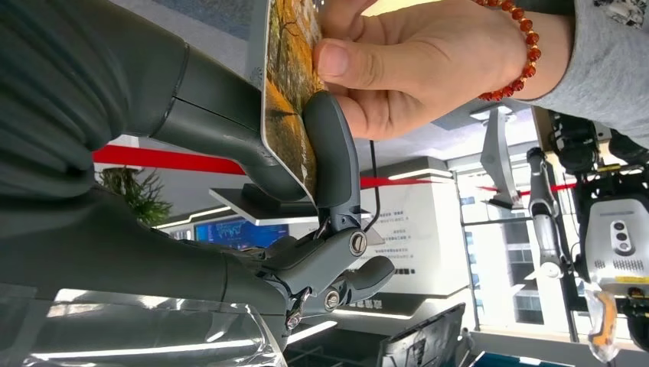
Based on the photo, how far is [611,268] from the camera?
1364 millimetres

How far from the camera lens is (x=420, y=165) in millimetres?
5775

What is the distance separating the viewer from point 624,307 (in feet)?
4.508

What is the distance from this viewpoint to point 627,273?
1326mm

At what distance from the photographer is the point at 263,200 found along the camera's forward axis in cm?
108.1

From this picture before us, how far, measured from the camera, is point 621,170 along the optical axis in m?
1.483

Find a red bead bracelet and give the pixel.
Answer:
(535, 54)
